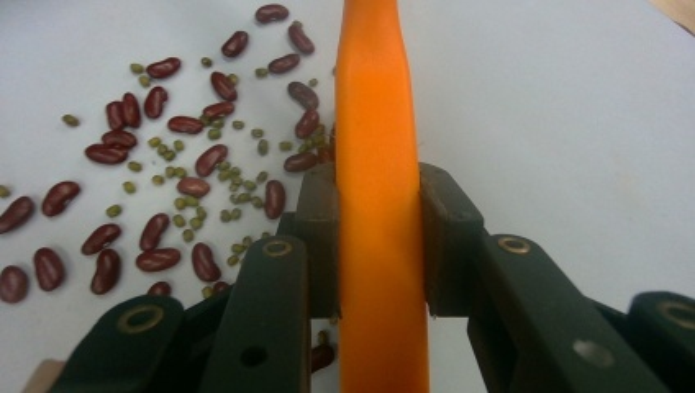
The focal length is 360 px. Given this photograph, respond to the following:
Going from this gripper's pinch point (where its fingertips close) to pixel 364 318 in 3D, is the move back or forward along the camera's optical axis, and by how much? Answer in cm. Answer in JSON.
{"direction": "back", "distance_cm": 3.0}

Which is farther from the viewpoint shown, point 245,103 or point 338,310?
point 245,103

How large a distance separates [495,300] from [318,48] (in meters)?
0.157

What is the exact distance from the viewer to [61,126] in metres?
0.149

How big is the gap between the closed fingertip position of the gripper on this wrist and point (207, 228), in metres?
0.076

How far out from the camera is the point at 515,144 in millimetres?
188

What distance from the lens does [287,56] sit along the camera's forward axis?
173 mm

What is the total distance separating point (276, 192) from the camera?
0.154 m

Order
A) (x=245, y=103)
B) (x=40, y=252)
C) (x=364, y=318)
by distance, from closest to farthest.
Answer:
1. (x=364, y=318)
2. (x=40, y=252)
3. (x=245, y=103)

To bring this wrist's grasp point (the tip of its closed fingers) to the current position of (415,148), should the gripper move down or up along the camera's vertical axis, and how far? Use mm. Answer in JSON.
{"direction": "up", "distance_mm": 19}

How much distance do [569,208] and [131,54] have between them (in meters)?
0.227

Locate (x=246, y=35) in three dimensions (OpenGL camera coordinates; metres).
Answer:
(-0.049, 0.079, -0.174)

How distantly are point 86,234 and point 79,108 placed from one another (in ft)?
0.184

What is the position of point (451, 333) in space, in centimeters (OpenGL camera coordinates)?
(4.5, -6.0, -15.4)

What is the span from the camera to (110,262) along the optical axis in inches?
5.36

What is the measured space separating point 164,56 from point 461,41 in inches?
6.15

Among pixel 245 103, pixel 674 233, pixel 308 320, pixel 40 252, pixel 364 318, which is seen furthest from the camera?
pixel 674 233

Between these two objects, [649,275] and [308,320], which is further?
[649,275]

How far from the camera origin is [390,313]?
0.083 meters

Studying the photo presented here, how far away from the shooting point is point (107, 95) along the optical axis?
0.157m

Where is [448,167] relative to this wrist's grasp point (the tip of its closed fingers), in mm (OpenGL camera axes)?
(41, 21, -64)

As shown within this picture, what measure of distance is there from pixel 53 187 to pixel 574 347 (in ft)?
0.575

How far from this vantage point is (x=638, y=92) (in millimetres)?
216

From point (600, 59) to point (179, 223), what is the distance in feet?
0.837

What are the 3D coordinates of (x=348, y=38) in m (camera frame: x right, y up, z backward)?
(0.000, 0.039, -0.089)

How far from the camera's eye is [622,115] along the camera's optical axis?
208 mm
